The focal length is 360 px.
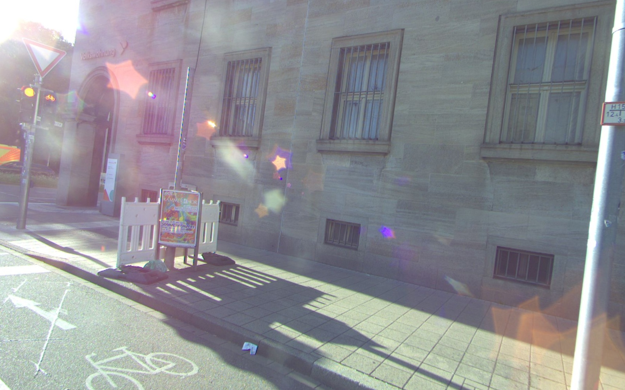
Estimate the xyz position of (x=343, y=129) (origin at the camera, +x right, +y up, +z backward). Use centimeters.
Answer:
(68, 140, -809)

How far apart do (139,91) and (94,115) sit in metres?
3.83

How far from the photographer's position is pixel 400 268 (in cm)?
688

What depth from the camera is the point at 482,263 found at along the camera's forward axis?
615 centimetres

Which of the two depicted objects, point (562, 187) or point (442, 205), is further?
point (442, 205)

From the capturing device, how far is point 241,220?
914 cm

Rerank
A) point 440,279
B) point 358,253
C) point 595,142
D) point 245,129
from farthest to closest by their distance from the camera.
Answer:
point 245,129
point 358,253
point 440,279
point 595,142

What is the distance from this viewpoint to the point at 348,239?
307 inches

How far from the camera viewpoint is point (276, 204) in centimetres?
860

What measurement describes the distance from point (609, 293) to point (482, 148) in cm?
352

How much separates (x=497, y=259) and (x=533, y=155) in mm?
1747

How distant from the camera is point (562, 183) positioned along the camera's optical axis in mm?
5670

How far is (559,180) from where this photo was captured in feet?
18.7

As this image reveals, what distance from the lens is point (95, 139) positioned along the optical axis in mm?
14559

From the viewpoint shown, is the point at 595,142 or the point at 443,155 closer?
the point at 595,142

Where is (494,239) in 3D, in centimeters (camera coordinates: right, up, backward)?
(308, -73, -610)

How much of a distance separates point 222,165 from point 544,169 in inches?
284

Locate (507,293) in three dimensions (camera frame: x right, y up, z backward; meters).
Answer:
(3.23, -1.57, -5.93)

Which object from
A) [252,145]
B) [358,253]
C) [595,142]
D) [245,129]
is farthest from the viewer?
[245,129]

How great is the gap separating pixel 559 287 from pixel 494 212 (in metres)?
1.45

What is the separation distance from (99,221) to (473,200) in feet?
32.7

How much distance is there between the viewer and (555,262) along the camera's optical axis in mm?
5619

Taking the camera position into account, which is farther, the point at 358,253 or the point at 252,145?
the point at 252,145
